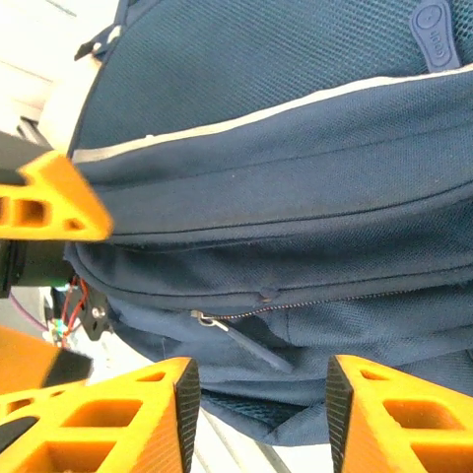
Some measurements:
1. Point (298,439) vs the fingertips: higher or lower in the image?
Lower.
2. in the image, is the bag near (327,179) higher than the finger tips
Yes.
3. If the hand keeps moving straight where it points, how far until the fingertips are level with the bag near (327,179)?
6.2 centimeters.
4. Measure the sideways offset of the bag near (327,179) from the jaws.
Right: 2.2 centimeters.
